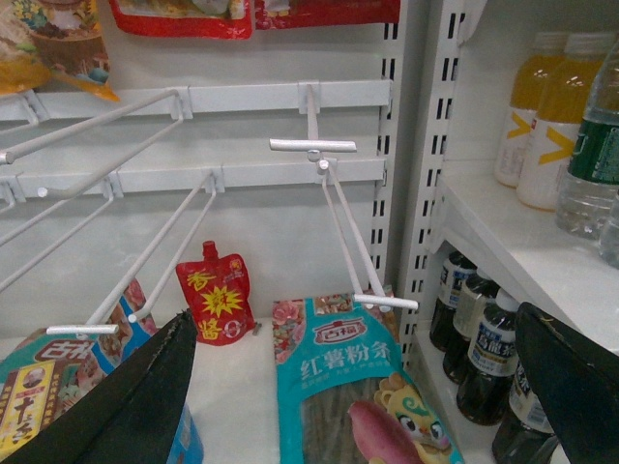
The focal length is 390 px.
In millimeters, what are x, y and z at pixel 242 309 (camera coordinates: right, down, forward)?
(-117, 104, 608)

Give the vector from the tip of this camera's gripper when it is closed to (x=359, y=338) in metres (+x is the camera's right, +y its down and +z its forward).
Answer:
(0.052, 0.114, 0.454)

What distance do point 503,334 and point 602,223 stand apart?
164mm

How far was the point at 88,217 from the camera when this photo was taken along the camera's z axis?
0.543 meters

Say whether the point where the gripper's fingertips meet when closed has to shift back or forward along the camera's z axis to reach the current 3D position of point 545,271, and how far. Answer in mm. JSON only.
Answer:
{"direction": "forward", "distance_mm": 252}

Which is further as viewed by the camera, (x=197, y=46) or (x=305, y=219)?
(x=305, y=219)

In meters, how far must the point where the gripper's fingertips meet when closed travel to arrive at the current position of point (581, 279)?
0.329

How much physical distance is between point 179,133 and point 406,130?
316 millimetres

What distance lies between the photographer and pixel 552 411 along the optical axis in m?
0.087

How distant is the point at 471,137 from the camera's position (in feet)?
1.780

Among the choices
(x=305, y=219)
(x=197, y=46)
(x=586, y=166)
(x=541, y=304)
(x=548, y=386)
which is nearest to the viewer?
(x=548, y=386)

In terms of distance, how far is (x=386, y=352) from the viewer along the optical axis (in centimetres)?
52.7

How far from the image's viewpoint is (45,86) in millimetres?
444

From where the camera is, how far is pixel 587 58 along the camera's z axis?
0.380 metres

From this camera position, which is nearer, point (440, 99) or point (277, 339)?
point (440, 99)

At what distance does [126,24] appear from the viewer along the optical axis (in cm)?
40.3

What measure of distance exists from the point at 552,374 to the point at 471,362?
474mm

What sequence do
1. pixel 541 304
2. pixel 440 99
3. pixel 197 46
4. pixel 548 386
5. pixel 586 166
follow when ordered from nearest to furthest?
pixel 548 386, pixel 541 304, pixel 586 166, pixel 197 46, pixel 440 99

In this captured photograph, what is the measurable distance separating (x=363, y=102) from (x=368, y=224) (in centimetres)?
19.9

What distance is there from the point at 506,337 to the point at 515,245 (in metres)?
0.133

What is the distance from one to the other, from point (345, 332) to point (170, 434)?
501 mm

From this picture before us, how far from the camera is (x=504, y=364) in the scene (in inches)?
18.89

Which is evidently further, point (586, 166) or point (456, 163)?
point (456, 163)

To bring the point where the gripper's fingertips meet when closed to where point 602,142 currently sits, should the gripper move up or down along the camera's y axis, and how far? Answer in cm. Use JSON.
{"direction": "up", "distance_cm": 11.7}

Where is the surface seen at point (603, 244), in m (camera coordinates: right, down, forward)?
(0.272, 0.000, 0.364)

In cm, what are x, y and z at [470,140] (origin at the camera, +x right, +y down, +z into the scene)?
(21.7, -14.6, 54.5)

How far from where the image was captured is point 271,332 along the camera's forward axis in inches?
25.29
